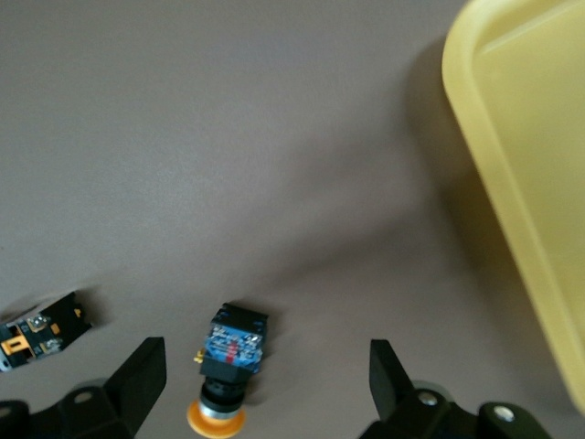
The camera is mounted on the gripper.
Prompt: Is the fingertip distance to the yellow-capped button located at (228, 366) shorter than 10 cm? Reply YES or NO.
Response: YES

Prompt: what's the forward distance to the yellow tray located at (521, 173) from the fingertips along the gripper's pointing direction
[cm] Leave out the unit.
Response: 5.4

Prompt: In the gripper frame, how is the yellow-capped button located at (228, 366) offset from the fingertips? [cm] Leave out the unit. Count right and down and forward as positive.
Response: [-3.0, +3.5, +4.8]

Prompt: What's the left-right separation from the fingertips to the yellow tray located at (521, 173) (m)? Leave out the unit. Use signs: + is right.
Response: +0.147

